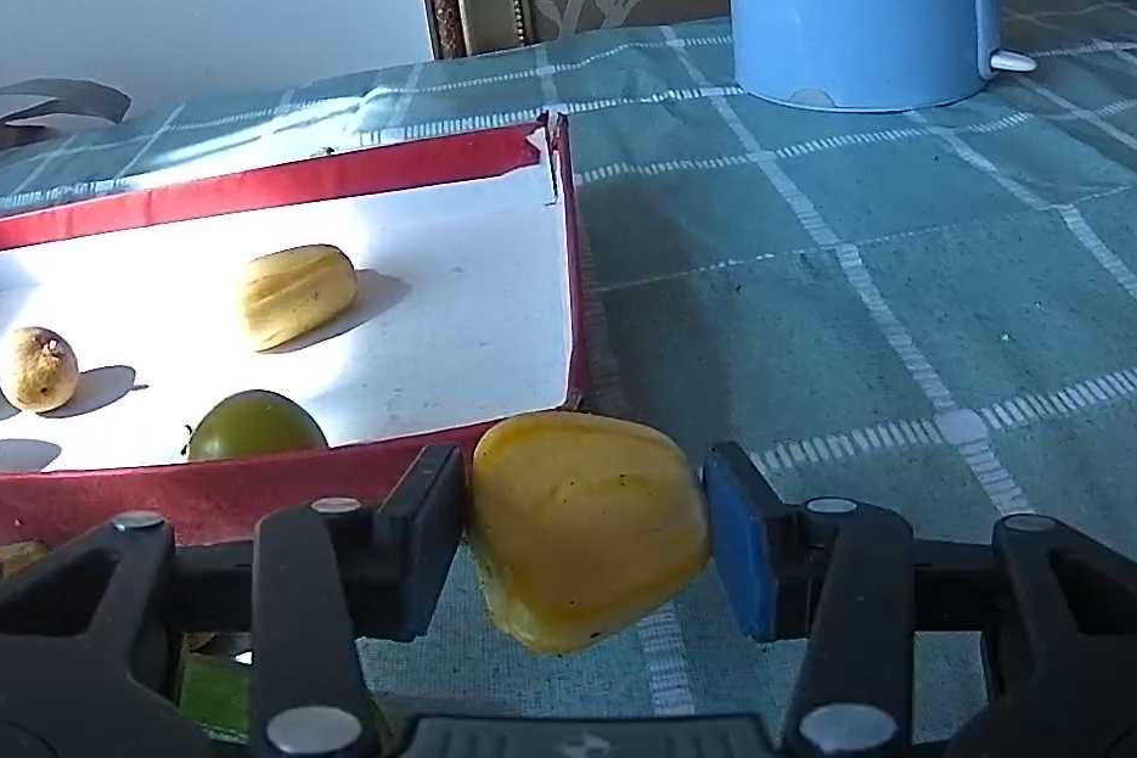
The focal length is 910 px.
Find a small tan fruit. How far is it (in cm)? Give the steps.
Position in the image: (290, 293)
Opposite edges: (282, 251), (310, 329)
Size in the image = sqrt((310 - 282)**2 + (329 - 251)**2) = 83 px
Real size ~ 2.8 cm
Depth = focal length * real size / size in the image = 910 * 2.8 / 83 = 30.7 cm
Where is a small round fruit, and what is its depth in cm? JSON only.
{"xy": [257, 420], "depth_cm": 20.7}
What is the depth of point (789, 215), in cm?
35.1
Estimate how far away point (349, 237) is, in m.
0.36
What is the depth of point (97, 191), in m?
0.49
